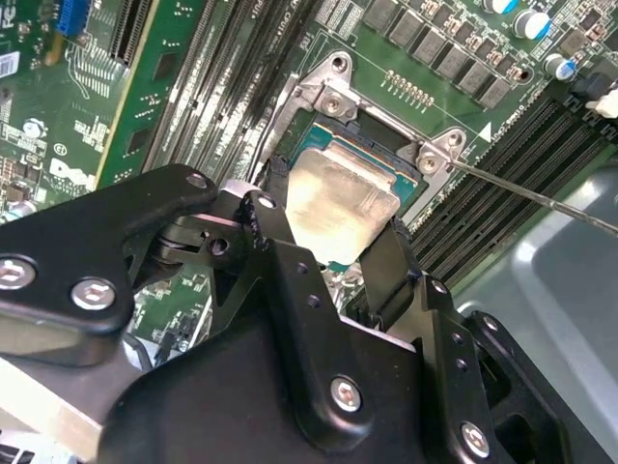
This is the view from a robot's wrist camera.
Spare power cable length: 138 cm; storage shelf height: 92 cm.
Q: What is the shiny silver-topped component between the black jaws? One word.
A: CPU
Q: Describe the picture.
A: A black robotic gripper holds a silver-topped processor at its socket on a green circuit board, with long dark memory slots on either side.
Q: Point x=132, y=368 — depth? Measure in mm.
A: 62 mm
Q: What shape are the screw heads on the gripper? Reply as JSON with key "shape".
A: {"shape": "round"}
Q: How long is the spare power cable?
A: The spare power cable is 138 cm long.
